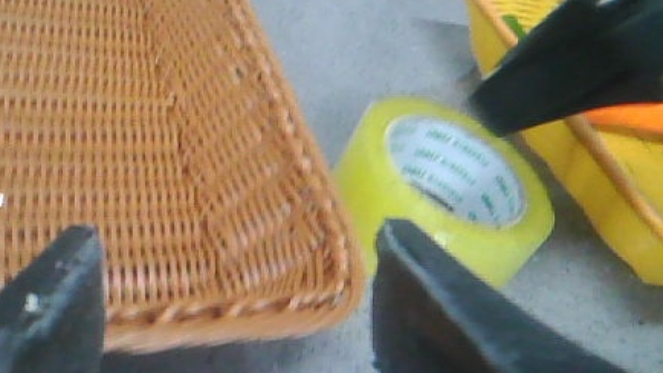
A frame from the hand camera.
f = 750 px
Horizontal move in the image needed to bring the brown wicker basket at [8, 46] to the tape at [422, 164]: right.
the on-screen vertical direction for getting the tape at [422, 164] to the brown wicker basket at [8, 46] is up
